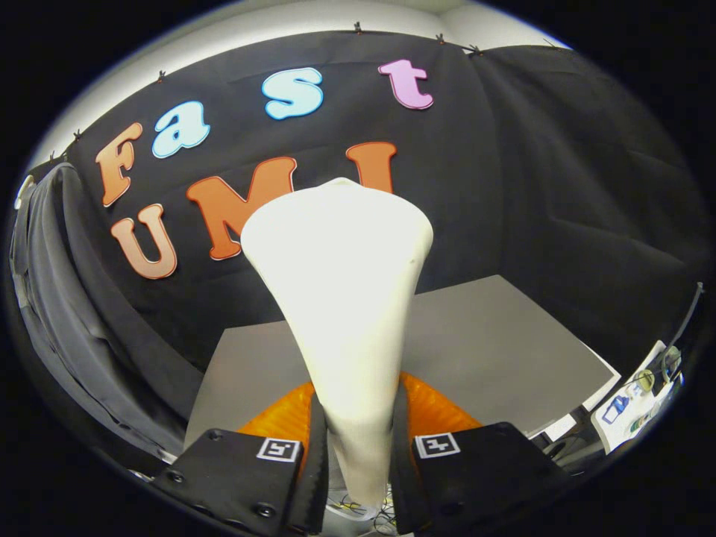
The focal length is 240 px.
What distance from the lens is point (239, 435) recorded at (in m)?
0.060

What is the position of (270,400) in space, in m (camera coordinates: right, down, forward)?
(-0.113, 0.191, 0.255)

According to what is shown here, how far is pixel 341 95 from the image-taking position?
0.610 m

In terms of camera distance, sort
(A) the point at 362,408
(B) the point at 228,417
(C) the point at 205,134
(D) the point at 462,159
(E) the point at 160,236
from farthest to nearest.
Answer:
(D) the point at 462,159 → (E) the point at 160,236 → (C) the point at 205,134 → (B) the point at 228,417 → (A) the point at 362,408

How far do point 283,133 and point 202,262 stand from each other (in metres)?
0.566

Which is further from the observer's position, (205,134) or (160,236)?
(160,236)

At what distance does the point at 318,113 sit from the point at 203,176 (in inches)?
16.95

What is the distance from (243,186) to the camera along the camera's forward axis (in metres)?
0.675

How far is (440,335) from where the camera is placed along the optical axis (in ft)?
1.064

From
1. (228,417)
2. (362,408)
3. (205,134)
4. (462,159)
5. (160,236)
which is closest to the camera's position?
(362,408)

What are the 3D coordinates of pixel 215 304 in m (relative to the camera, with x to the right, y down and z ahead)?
(-0.553, 0.155, 0.827)

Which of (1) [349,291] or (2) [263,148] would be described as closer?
(1) [349,291]

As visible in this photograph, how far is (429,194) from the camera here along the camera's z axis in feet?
2.727

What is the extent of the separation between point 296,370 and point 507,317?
1.081 ft

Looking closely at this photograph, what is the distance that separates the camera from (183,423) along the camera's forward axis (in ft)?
0.653

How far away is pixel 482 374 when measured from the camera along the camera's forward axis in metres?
0.246

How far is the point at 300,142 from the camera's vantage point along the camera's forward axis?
0.663 m

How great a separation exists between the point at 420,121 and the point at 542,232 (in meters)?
0.637

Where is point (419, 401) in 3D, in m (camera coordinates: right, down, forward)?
(0.030, 0.073, 0.099)

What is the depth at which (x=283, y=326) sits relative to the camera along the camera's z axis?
1.285ft

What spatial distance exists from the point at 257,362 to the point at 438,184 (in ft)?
2.776

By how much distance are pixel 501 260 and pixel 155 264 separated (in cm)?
143.4

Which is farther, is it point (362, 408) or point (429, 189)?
point (429, 189)
